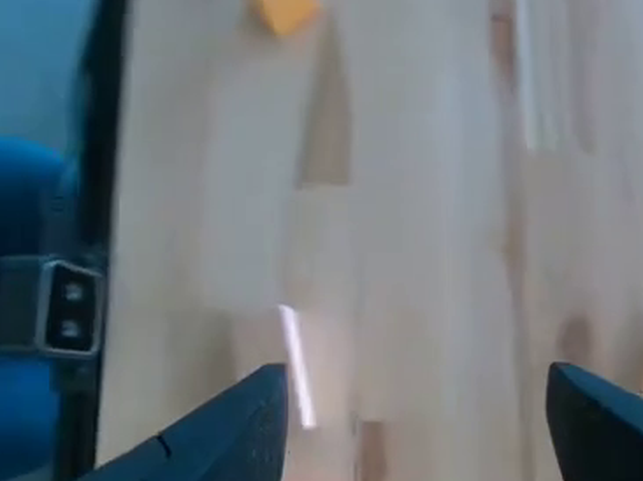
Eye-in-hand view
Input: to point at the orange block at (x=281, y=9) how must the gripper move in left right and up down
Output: left 0.060 metres; up 0.092 metres
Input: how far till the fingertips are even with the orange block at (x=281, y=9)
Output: 0.261 metres
